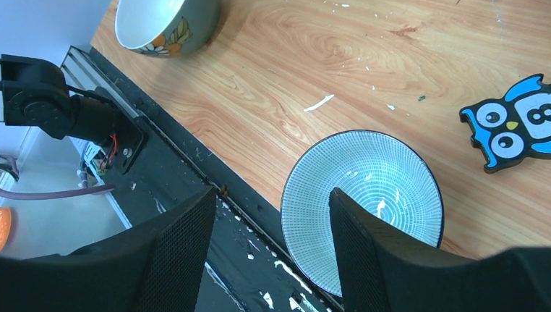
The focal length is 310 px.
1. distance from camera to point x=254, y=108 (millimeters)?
353 mm.
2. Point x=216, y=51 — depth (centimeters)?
41.1 cm.
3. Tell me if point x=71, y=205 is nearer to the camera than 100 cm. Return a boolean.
True
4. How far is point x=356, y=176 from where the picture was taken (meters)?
0.240 m.
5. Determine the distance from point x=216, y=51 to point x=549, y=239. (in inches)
15.2 in.
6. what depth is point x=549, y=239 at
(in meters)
0.192 m.
